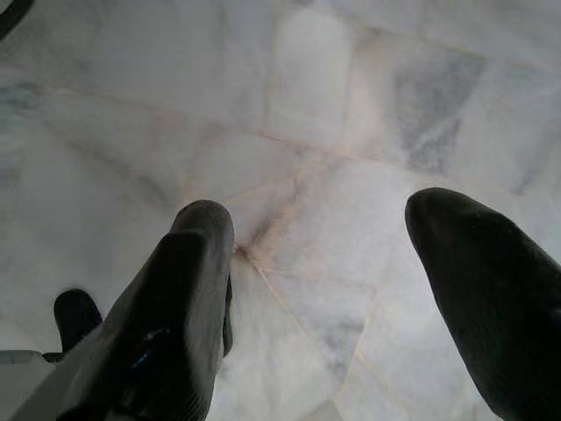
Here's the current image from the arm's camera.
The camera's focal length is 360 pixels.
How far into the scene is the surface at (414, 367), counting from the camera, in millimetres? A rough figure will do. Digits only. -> 645
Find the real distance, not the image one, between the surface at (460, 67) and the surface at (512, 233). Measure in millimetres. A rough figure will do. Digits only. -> 750
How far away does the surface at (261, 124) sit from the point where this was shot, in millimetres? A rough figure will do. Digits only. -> 651
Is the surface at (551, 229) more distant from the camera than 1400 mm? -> No.
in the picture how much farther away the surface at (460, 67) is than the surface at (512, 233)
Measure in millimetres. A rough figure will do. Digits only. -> 623
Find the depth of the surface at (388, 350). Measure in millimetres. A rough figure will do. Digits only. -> 644
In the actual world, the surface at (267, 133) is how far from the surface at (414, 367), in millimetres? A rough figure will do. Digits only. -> 506
